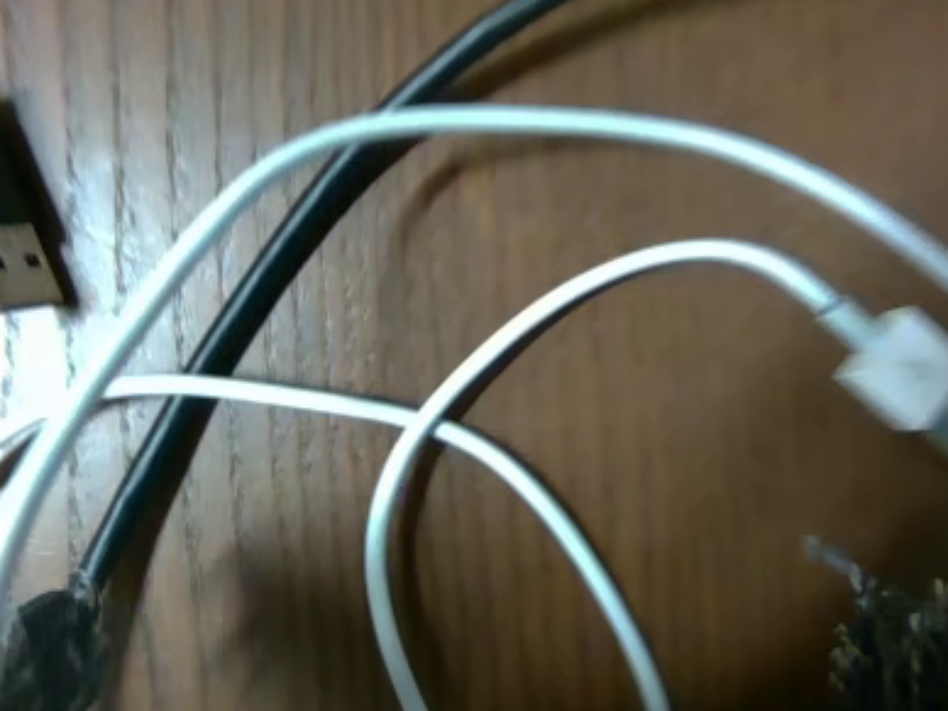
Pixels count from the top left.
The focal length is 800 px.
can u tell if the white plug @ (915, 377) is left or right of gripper right
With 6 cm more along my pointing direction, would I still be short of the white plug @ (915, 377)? nope
